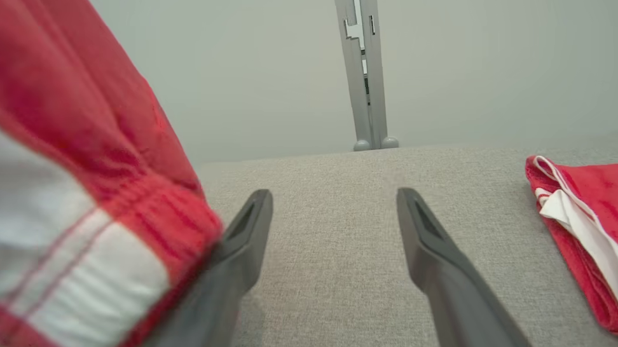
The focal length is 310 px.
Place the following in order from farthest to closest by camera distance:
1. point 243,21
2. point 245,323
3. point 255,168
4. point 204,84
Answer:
point 204,84 → point 243,21 → point 255,168 → point 245,323

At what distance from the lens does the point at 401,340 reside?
0.184 metres

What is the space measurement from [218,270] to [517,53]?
0.675 meters

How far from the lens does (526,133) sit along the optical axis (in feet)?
2.051

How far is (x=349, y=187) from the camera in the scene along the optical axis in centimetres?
33.5

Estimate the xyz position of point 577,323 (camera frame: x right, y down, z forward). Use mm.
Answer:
(154, 86, 168)

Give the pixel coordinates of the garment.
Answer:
(43, 135)

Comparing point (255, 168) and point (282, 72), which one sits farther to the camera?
point (282, 72)

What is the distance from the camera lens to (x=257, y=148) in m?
0.787

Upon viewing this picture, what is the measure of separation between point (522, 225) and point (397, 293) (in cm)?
11.8

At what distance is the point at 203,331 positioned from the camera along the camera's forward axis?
2.45 inches

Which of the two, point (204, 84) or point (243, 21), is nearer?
point (243, 21)

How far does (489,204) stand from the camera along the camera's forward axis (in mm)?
266

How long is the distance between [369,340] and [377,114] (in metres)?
0.555

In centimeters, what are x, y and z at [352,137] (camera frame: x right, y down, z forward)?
(10.1, -8.3, 72.2)

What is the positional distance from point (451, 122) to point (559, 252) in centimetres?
48.7

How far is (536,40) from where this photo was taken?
0.537 metres

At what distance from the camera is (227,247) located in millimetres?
81
